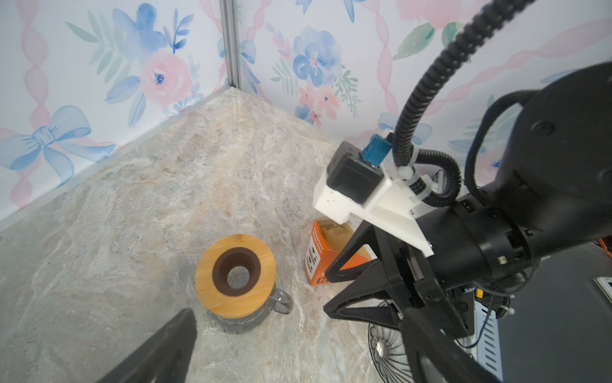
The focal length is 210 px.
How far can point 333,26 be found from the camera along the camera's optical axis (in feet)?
1.766

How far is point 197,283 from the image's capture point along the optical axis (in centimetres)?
26.3

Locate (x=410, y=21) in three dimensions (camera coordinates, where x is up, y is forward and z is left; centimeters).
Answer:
(35.2, 46.3, -23.7)

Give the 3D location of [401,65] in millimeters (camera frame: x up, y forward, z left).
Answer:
(295, 522, -244)

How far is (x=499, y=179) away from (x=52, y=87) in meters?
0.635

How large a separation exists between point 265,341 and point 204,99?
0.654 meters

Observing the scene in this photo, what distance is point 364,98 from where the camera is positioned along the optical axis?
0.610m

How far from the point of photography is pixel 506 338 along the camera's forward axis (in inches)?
15.24

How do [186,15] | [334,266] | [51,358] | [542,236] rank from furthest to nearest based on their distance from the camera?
[186,15]
[51,358]
[334,266]
[542,236]

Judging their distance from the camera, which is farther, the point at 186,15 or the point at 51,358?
the point at 186,15

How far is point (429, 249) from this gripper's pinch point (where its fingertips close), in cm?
11.1

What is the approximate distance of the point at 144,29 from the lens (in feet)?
1.538

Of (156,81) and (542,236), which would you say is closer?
(542,236)

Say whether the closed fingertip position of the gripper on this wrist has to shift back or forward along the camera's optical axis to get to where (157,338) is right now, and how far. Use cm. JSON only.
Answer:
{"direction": "back", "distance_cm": 2.0}

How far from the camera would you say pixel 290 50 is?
624 mm

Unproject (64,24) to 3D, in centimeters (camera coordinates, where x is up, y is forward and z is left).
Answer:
(27.1, 36.3, 39.9)

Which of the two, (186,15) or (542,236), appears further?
(186,15)

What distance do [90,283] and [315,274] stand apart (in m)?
0.357

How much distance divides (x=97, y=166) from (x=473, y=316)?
2.676 feet

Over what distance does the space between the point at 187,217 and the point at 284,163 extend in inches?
9.88

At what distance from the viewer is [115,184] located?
17.53 inches

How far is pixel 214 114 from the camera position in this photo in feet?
2.051

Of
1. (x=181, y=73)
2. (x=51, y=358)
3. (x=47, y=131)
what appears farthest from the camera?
(x=181, y=73)

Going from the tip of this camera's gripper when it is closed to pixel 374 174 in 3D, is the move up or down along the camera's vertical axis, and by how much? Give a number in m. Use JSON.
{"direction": "up", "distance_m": 0.064}

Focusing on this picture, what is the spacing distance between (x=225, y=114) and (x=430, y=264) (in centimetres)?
63.1

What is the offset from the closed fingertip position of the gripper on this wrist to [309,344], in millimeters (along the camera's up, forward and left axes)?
(-167, 243, -14)

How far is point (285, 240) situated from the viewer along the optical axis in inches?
17.06
